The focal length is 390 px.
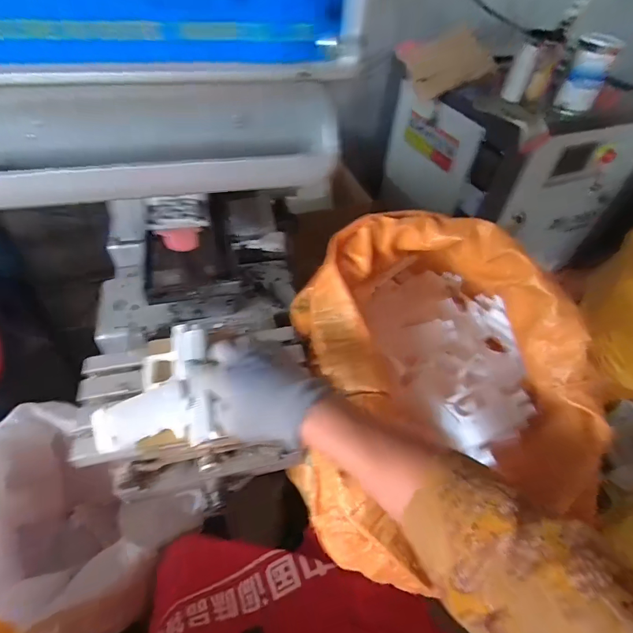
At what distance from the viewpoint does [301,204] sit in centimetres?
120.1

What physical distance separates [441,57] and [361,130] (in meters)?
0.611

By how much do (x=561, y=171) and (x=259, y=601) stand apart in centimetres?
137.6

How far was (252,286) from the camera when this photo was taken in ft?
2.141

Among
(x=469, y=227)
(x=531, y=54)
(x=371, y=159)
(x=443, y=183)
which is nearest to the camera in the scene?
(x=469, y=227)

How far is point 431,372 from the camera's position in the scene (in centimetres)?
53.7

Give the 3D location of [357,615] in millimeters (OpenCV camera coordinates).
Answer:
(51, 372, 483)

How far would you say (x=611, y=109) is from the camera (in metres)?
1.155

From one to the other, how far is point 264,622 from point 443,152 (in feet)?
4.166

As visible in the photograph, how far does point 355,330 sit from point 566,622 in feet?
0.963

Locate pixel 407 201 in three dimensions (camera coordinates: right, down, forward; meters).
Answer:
(0.357, -0.450, 1.524)

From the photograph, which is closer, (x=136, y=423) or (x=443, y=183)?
(x=136, y=423)

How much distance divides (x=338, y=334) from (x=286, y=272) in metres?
0.234

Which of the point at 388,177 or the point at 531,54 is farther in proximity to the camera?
the point at 388,177

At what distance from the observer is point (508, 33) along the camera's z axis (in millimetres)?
1253

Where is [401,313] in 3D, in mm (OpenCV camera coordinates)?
(144, -5, 660)

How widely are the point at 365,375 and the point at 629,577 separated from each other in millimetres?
265

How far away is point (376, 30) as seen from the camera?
1.389 metres

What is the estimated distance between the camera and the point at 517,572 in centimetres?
25.2

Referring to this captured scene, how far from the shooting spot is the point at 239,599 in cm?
51.5

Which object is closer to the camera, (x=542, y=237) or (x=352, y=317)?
(x=352, y=317)

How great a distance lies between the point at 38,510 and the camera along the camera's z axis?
0.645 metres

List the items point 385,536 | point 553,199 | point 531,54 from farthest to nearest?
point 553,199
point 531,54
point 385,536
